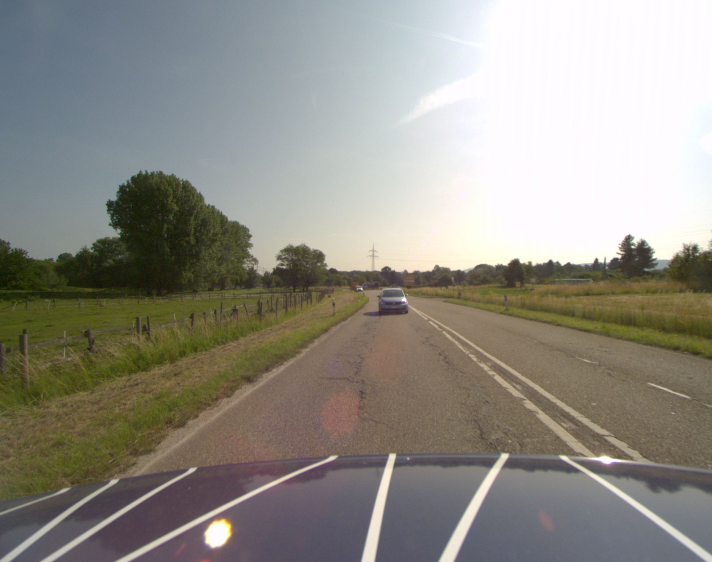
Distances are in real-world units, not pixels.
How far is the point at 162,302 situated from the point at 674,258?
75328 millimetres

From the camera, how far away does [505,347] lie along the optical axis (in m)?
8.40

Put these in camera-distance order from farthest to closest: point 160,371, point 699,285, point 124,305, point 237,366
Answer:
point 124,305 → point 699,285 → point 160,371 → point 237,366

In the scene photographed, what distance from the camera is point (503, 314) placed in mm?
16895

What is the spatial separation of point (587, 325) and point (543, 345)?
494cm

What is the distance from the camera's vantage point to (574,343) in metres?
8.60

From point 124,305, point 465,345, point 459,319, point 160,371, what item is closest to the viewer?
point 465,345

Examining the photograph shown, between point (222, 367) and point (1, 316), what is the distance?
48431mm

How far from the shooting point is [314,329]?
13831 mm

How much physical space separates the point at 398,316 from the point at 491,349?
417 inches

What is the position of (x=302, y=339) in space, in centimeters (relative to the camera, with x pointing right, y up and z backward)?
(-151, -173, -1009)

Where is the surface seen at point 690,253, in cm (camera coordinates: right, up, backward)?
(3188, 267, -2816)

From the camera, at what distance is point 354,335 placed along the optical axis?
1165 centimetres

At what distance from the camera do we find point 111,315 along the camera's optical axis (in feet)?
134

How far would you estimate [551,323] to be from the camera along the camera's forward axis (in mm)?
12045

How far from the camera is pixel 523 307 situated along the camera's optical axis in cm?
1868

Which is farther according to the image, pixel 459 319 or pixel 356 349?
pixel 459 319

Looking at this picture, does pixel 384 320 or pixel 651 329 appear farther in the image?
pixel 384 320

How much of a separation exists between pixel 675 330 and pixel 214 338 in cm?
1527

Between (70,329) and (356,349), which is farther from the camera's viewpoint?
(70,329)

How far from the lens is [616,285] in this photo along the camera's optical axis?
96.3 feet

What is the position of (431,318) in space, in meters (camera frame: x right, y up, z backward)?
(4.02, -1.94, -17.00)

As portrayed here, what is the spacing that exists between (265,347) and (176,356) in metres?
2.76
